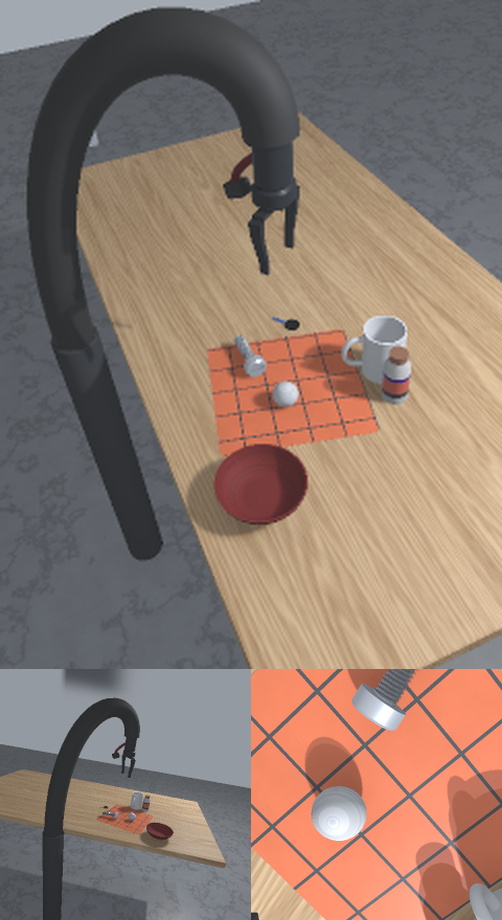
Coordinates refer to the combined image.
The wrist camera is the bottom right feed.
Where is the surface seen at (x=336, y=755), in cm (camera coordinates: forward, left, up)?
(34.2, 3.2, 3.1)

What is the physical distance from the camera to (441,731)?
1.066 ft

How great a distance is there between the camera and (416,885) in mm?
365

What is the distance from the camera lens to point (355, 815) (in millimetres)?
316

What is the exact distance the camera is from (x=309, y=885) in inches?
14.93

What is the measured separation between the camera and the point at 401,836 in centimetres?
35.4

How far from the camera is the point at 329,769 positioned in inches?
13.61

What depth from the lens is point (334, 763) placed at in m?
0.344

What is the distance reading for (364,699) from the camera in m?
0.291
